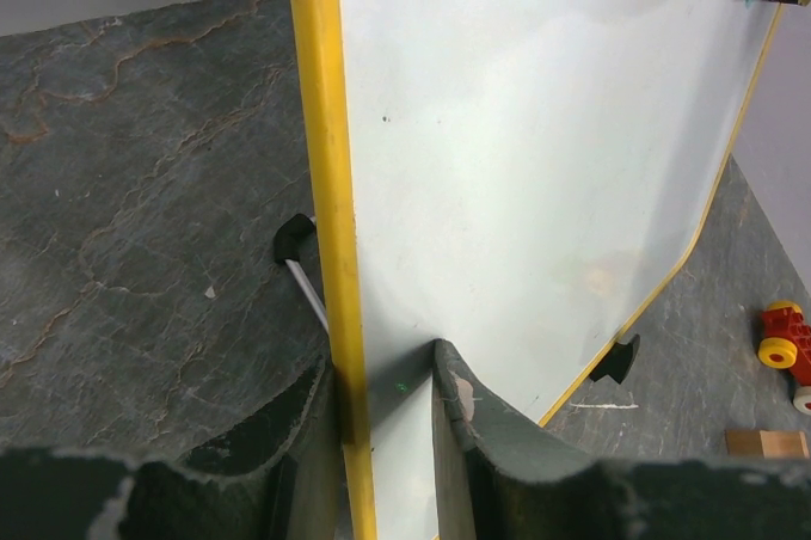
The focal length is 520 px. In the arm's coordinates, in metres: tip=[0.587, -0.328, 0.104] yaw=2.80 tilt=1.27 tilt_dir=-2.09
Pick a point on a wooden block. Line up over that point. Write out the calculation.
Wooden block: at (748, 442)
Going straight down, the gripper lands at: (386, 352)
Offset right in the image ≈ 0.366 m
Offset up in the image ≈ -0.014 m
Image right, in the arm's axes = (cos(yaw), sin(yaw)) = (cos(2.80), sin(2.80)) = (-0.942, 0.335)
Image up, in the arm's axes = (-sin(yaw), cos(yaw)) = (-0.335, -0.942)
Move = offset right × image right + offset up × image up = 0.366 × (-0.942, 0.335) + (-0.014) × (-0.335, -0.942) = (-0.340, 0.136) m
Goal = tip + move = (0.587, -0.328) + (-0.340, 0.136) = (0.247, -0.192) m
Length of the move = √((-0.340)² + 0.136²) = 0.366 m
Lined up before the move (within 0.02 m)? 0.366 ≥ 0.02, so no
